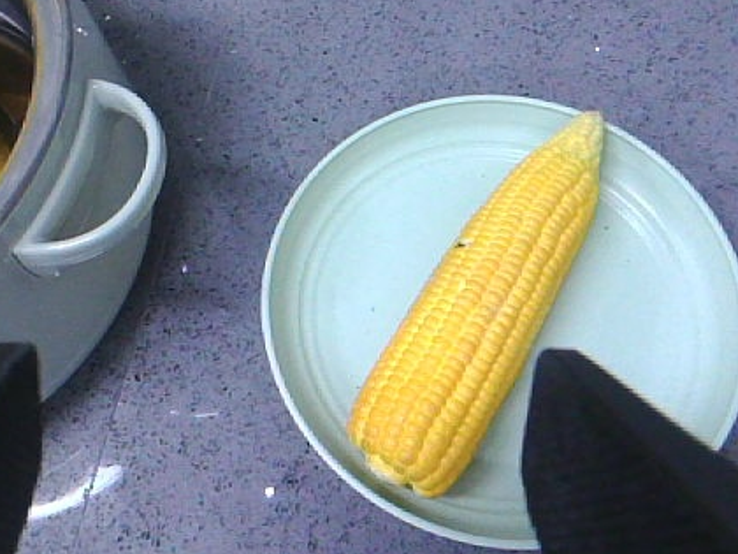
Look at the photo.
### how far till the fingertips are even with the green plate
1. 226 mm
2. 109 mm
1

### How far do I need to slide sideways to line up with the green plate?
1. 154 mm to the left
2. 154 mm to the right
2

